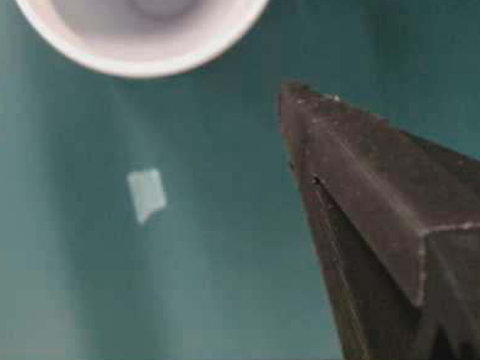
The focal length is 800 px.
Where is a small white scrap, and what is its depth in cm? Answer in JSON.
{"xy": [145, 183], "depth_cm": 30.6}
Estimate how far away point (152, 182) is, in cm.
30.6
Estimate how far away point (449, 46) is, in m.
0.302
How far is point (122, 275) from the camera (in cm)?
30.6
